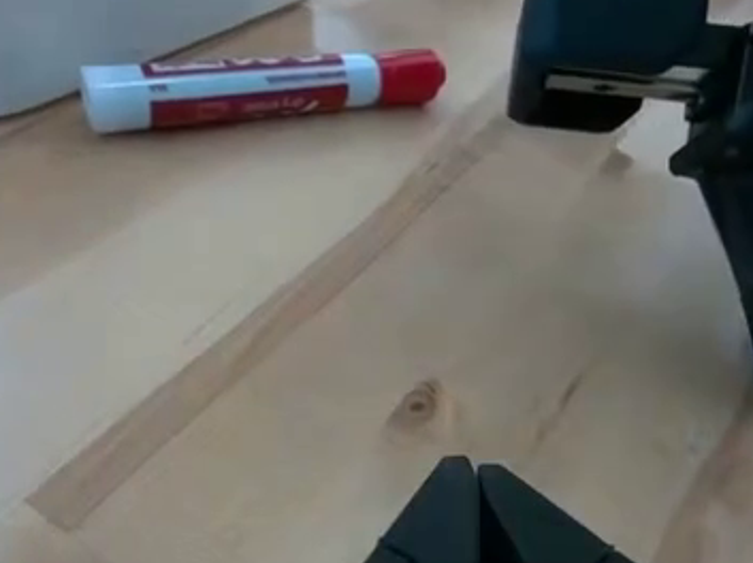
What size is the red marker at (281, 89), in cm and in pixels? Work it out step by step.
True span ≈ 11.8 cm
Endpoints: (83, 100), (445, 80)
Span in pixels = √((445 - 83)² + (100 - 80)²) = 363 px
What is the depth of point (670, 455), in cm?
16.5
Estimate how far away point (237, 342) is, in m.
0.161
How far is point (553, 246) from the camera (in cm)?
21.1
